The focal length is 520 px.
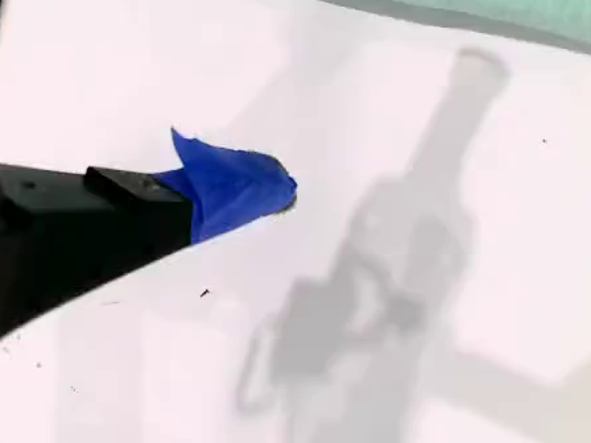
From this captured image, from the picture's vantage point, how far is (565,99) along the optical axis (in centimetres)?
13.4

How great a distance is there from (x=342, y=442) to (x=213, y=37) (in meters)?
0.162

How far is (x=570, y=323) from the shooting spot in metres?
0.132

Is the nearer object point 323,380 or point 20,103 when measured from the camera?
point 323,380

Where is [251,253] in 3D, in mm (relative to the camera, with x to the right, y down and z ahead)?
(-17, 12, 198)

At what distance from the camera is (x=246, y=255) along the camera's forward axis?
0.657ft

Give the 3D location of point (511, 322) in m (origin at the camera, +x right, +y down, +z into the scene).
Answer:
(0.059, 0.028, 0.141)

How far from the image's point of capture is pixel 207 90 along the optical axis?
21.5 cm

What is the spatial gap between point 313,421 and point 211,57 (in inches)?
5.76

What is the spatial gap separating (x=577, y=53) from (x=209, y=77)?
13.7 cm

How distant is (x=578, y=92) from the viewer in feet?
0.434

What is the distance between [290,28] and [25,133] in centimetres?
16.7

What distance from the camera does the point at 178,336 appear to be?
0.220 meters

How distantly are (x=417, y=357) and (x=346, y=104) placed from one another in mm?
86

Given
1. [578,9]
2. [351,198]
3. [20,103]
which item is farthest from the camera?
[20,103]

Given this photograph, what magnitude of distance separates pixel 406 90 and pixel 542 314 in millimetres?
78

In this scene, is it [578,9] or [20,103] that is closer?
[578,9]

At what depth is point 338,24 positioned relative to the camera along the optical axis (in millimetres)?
180

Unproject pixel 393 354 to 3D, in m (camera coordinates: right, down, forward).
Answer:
(0.031, 0.041, 0.161)

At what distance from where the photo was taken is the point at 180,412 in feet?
0.715

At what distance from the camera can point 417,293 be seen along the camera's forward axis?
15.7cm

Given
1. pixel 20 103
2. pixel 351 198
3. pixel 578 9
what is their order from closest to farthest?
pixel 578 9 < pixel 351 198 < pixel 20 103

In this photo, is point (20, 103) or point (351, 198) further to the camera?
point (20, 103)
